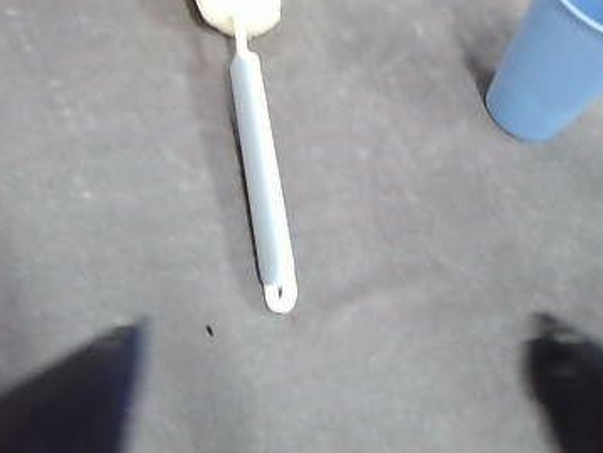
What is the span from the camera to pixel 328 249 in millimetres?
415

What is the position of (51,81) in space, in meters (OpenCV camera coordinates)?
(-0.138, -0.080, 0.426)

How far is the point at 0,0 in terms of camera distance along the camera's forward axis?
0.449m

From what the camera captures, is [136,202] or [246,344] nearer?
[246,344]

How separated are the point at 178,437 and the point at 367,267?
0.136 meters

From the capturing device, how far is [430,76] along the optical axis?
0.525 m

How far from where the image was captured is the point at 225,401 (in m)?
0.352

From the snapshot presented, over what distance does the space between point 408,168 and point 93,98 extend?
0.189 m

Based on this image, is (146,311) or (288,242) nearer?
(146,311)

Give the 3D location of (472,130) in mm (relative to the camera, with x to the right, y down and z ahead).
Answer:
(115, -65, 504)

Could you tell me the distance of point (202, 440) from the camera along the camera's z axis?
339 millimetres

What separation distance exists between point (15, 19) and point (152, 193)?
0.459 feet

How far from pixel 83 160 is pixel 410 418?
0.694ft

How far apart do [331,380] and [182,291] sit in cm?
8.4

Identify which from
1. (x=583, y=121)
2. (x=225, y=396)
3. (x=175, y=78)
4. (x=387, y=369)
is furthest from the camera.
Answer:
(x=583, y=121)

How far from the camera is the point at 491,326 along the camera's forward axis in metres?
0.417

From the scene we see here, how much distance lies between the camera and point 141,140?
421mm

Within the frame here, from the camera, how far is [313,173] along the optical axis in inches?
17.42

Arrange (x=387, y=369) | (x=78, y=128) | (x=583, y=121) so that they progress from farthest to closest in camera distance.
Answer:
(x=583, y=121) → (x=78, y=128) → (x=387, y=369)

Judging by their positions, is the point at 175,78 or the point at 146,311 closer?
the point at 146,311

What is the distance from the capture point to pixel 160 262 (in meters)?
0.381

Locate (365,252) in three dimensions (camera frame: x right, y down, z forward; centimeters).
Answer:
(3.5, 1.4, 42.1)

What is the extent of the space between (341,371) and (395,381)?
2.8 centimetres
